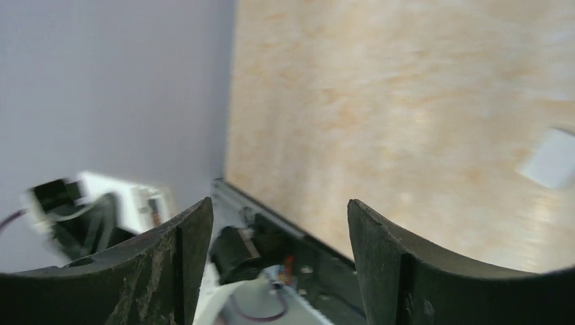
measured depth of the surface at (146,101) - 0.65 m
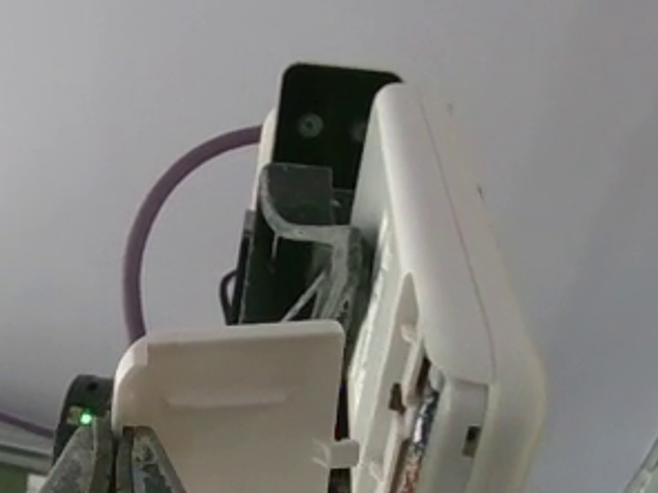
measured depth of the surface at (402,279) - 0.16 m
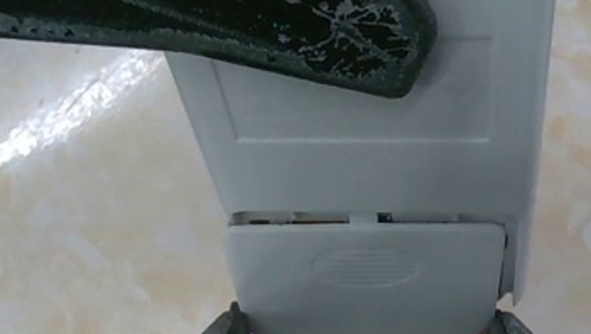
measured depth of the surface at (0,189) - 0.33 m
